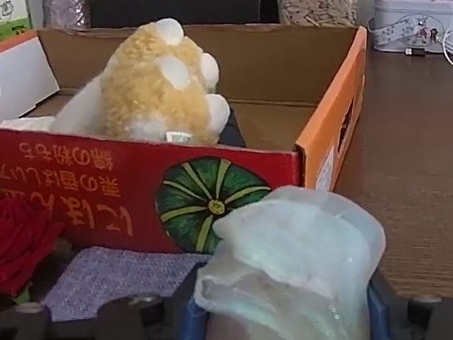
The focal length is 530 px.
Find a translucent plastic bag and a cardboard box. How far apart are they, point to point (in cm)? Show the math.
Translucent plastic bag: at (282, 289), depth ≈ 10.8 cm
Cardboard box: at (290, 83), depth ≈ 43.7 cm
Gap across the image ≈ 8.6 cm
Depth gap = 43.7 - 10.8 = 32.9 cm
Distance = √(gap across the image² + depth gap²) = √(8.6² + 32.9²) = 34.0 cm
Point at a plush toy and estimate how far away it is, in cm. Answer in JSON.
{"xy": [157, 83], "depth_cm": 23.7}
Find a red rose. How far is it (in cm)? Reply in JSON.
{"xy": [9, 235], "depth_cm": 22.8}
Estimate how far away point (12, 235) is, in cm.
22.9
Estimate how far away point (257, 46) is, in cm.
42.9
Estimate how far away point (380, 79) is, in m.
0.512
